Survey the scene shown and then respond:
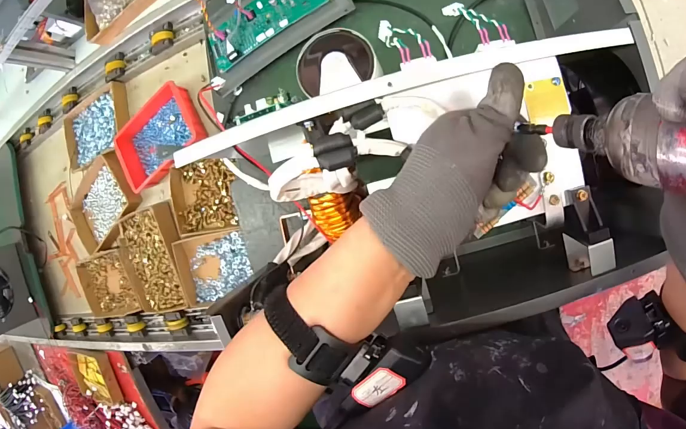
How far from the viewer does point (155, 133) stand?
68.3 centimetres

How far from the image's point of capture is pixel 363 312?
8.64 inches

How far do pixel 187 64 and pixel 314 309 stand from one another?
63.8 centimetres

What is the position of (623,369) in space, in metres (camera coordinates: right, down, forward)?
(0.503, 0.302, 0.490)

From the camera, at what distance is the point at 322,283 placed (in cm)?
21.5

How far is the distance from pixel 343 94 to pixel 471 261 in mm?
314

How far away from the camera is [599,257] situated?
25.0 cm

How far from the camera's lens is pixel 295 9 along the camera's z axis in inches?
18.41

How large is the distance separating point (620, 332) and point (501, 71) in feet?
0.618

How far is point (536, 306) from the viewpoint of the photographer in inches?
10.23

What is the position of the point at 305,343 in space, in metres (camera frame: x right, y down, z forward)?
(-0.024, 0.077, 0.213)

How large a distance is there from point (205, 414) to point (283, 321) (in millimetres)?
102

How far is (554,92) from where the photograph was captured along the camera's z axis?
0.862 feet

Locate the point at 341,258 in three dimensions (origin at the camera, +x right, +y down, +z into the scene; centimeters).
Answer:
(-0.1, 2.5, 21.2)

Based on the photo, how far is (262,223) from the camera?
22.46 inches

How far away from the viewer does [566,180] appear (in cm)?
28.0

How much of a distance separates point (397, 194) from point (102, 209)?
0.832 m
